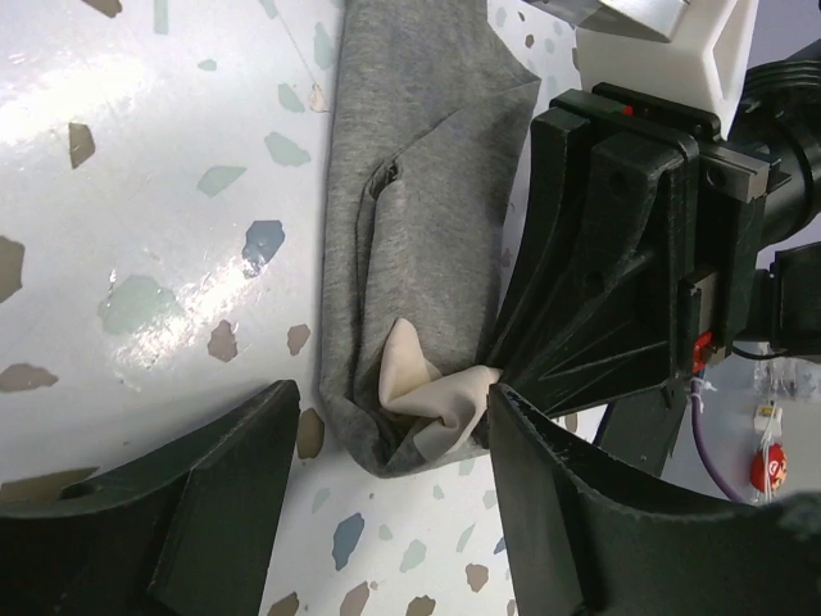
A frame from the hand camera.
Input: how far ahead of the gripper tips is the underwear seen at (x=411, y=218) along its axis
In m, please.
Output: 0.062
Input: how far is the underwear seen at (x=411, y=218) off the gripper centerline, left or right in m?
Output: right by 0.006
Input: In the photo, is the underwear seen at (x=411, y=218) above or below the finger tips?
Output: above
